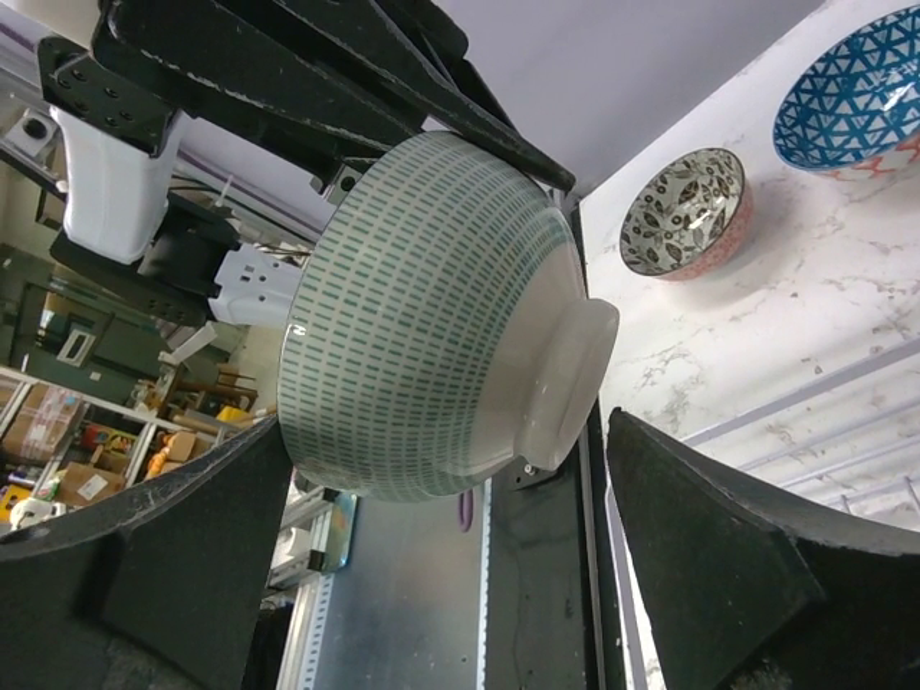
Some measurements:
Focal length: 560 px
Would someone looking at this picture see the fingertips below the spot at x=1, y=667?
no
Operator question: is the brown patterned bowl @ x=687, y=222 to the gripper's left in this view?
no
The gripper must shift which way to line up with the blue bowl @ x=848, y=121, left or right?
right
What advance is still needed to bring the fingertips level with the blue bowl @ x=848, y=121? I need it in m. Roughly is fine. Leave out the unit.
0.30
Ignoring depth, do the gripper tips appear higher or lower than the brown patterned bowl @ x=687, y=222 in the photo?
lower
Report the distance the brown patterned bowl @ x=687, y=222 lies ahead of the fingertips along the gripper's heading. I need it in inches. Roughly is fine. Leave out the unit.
13
